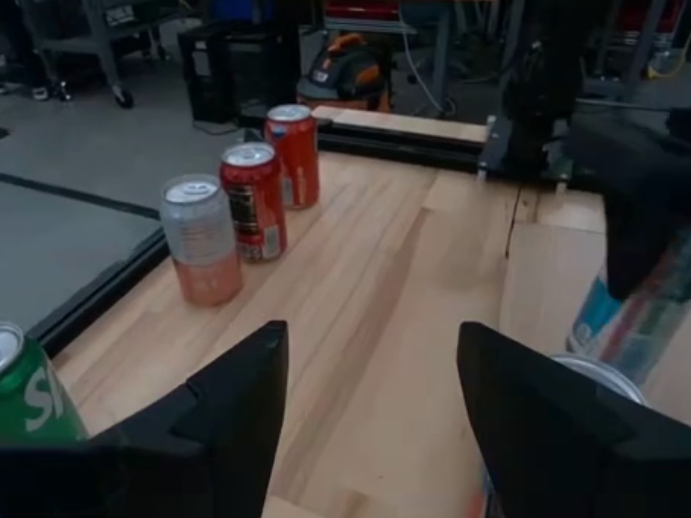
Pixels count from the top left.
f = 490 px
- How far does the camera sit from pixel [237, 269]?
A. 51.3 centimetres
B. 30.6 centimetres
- A. 51.3 centimetres
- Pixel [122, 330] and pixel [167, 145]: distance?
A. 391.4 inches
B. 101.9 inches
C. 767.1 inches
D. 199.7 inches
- B. 101.9 inches
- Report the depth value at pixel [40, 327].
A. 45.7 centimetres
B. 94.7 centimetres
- A. 45.7 centimetres
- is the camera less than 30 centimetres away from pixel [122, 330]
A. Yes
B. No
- B. No
